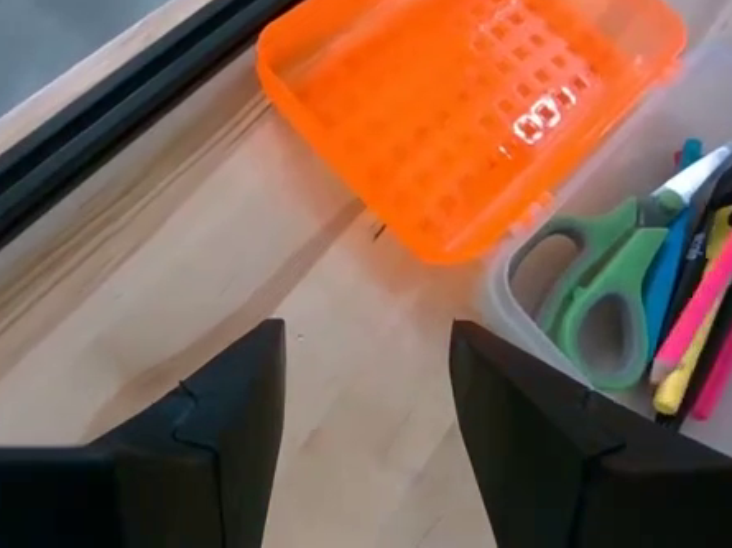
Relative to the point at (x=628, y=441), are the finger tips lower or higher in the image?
Higher
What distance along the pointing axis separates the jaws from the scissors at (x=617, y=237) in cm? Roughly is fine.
~14 centimeters
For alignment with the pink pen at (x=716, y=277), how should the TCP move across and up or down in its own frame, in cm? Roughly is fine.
Right: 17 centimeters, down: 4 centimeters
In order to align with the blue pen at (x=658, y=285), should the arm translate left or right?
Right
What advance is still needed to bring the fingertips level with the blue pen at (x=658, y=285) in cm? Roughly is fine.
~13 centimeters
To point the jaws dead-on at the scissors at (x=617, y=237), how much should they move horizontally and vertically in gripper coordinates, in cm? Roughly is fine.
Right: 12 centimeters, down: 2 centimeters
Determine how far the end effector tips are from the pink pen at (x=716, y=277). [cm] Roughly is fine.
~22 centimeters
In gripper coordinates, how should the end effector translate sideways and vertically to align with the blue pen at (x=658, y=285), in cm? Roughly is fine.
Right: 14 centimeters, down: 4 centimeters
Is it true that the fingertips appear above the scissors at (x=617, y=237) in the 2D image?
No
